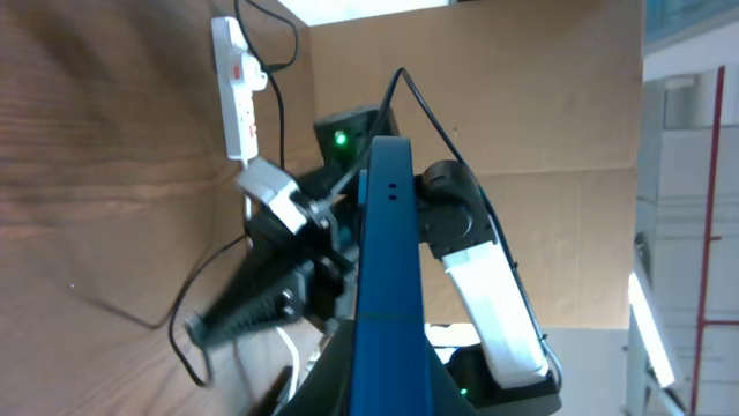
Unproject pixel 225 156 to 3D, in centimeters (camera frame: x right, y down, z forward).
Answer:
(-22.2, -7.8, 56.5)

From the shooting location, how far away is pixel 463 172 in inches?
13.76

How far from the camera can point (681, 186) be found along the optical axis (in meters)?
2.854

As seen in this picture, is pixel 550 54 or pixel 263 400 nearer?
pixel 263 400

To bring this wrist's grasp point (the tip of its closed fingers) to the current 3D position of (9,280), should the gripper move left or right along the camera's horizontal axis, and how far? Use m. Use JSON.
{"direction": "left", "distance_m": 0.264}

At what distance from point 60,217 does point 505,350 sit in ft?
1.368

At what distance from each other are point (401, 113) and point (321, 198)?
742 mm

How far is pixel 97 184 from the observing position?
345 mm

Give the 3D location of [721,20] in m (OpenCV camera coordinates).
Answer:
(1.248, -0.674, 1.335)

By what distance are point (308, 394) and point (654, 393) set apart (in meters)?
4.406

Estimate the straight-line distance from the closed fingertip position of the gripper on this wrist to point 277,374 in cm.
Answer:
69.8

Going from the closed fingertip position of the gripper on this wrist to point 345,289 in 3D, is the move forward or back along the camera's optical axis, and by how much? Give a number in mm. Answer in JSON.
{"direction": "forward", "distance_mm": 178}

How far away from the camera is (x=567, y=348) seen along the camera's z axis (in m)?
3.500

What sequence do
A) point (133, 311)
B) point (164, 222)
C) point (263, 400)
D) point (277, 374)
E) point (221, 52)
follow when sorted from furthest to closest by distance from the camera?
1. point (277, 374)
2. point (263, 400)
3. point (221, 52)
4. point (164, 222)
5. point (133, 311)

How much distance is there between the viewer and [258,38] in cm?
69.0

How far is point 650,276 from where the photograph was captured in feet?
9.836

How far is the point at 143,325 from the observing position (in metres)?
0.393

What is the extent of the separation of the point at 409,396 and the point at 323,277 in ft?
0.728

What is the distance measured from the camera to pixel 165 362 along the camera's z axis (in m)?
0.423

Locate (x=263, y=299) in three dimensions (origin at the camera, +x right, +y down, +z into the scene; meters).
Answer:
(-0.075, 0.063, 0.259)

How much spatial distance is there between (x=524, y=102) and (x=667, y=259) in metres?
2.948

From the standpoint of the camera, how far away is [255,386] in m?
0.626

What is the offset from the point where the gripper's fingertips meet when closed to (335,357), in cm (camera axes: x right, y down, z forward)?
(-0.6, -0.4, -2.2)

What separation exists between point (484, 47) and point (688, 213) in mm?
2977

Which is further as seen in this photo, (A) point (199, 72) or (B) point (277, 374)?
(B) point (277, 374)

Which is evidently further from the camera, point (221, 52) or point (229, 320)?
point (221, 52)

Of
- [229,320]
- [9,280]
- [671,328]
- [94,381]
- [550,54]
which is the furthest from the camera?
[671,328]
